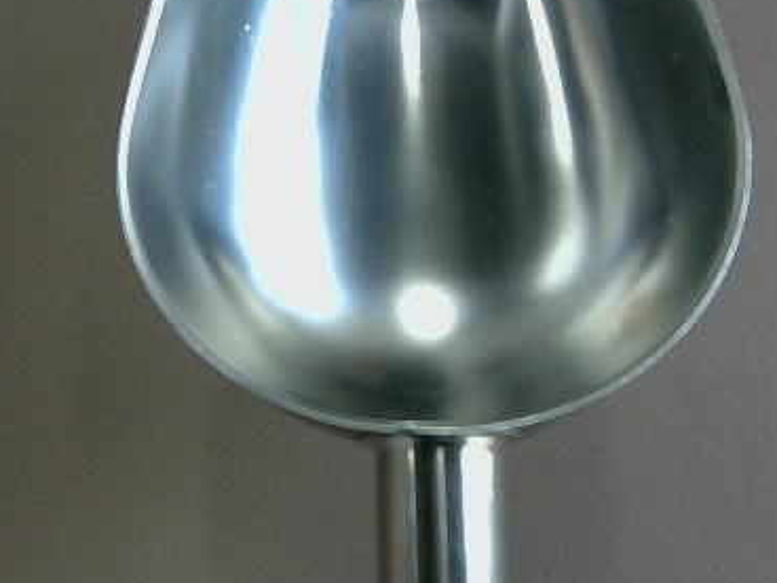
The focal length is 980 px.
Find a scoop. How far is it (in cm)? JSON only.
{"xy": [433, 155], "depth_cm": 15.1}
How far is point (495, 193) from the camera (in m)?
0.150
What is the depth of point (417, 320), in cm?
14.1
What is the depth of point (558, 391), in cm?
13.0
